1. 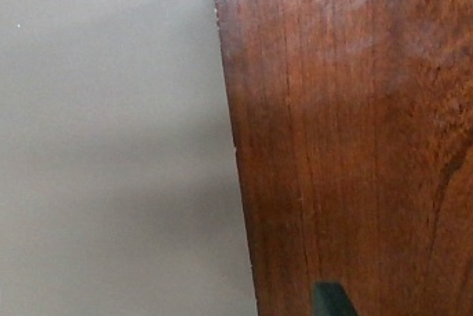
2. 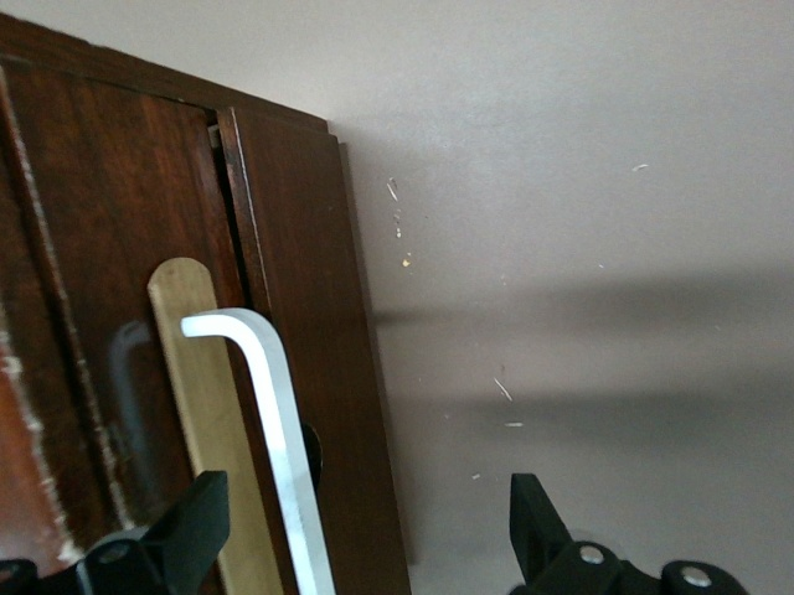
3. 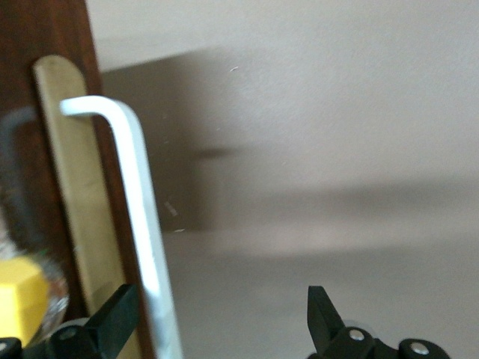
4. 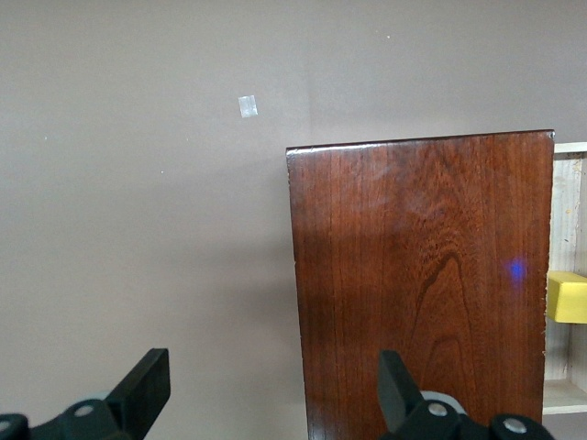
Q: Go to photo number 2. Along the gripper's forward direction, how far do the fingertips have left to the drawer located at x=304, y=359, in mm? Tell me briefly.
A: Approximately 72 millimetres.
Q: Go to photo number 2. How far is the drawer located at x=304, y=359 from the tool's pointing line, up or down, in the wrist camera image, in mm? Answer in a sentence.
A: Nudge it 28 millimetres up.
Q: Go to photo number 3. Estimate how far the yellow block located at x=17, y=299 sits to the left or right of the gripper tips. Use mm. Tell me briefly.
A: 85 millimetres to the left, more or less.
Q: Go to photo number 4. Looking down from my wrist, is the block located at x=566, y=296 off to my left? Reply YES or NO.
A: NO
